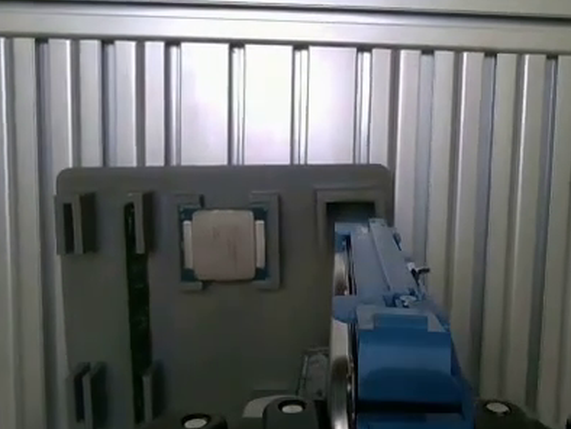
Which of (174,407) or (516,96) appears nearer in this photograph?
(516,96)

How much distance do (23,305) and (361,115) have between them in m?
0.243

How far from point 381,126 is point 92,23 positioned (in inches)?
7.26

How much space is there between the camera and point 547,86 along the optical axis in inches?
13.66

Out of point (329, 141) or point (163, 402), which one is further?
point (163, 402)

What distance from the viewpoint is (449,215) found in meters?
0.356

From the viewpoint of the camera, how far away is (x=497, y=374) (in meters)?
0.366

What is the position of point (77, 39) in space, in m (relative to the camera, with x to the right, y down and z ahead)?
(-0.125, -0.105, 0.352)

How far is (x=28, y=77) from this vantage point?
35.6 centimetres

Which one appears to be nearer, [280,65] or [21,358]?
[280,65]

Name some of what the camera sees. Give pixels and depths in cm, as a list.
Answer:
- plate (221, 325): 36.5 cm
- disk (339, 380): 12.4 cm

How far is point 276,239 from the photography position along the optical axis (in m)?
0.347

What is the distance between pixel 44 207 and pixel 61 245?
41 millimetres

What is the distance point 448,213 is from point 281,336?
131 mm

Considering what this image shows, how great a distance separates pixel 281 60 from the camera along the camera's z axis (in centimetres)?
34.7

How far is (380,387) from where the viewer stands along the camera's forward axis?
114 mm

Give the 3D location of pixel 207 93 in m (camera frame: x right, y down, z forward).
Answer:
(-0.047, -0.074, 0.351)

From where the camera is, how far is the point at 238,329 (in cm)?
36.5
